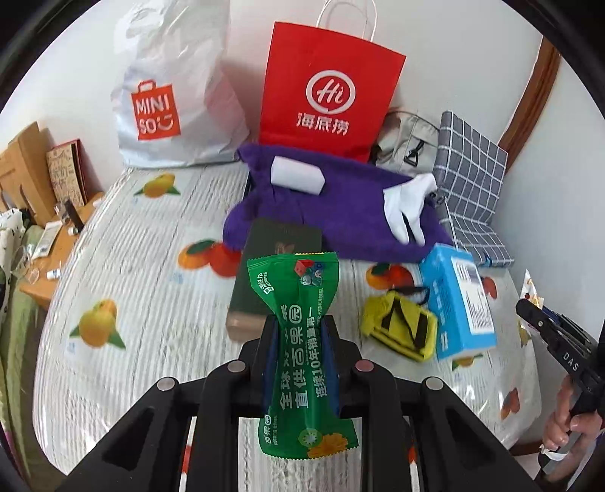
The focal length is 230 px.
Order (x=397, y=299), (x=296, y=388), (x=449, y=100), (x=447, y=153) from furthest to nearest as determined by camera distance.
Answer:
(x=449, y=100) > (x=447, y=153) > (x=397, y=299) > (x=296, y=388)

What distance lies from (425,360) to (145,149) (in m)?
0.54

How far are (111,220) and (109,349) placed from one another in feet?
0.67

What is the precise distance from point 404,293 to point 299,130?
13.14 inches

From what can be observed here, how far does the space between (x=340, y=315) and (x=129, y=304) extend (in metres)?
0.25

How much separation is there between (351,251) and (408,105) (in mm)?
439

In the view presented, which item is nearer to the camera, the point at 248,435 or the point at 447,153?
the point at 248,435

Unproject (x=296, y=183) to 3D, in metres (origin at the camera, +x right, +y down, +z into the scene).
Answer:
(-0.004, -0.124, 0.348)

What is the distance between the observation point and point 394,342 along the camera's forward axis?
0.776ft

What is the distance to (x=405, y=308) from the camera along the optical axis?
271 millimetres

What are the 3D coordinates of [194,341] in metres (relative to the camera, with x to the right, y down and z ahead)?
(-0.109, 0.082, 0.215)

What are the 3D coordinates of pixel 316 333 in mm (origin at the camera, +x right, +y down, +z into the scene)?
(9, 34, 109)

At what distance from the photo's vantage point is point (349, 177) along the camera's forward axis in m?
0.42

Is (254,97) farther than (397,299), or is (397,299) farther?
(254,97)

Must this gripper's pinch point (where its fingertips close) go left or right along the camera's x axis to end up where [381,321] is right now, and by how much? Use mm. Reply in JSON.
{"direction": "right", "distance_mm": 97}

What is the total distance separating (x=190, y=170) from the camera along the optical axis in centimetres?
35.8

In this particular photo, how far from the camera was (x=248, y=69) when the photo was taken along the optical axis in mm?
349

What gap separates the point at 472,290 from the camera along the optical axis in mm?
257

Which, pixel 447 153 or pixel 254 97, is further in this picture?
pixel 254 97

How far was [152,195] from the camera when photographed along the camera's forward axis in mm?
311

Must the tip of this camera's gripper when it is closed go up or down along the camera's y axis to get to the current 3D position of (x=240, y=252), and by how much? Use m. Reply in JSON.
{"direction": "up", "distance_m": 0.048}

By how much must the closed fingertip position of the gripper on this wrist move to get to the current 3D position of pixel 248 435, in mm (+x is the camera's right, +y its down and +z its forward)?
(-47, 129, 42)

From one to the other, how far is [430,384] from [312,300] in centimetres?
7.2

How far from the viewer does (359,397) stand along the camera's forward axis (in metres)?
0.06

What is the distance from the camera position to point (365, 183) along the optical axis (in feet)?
1.40

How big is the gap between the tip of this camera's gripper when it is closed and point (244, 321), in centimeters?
6.7

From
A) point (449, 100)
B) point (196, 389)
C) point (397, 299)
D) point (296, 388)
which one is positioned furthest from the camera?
point (449, 100)
